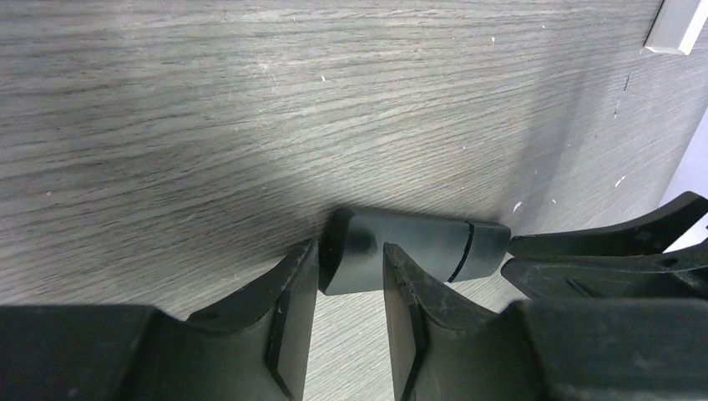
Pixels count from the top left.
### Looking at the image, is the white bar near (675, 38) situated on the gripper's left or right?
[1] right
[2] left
[1] right

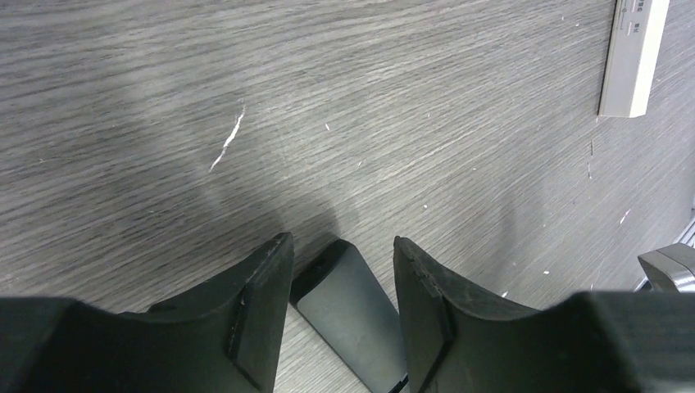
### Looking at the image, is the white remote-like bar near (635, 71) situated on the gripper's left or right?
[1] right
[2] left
[1] right

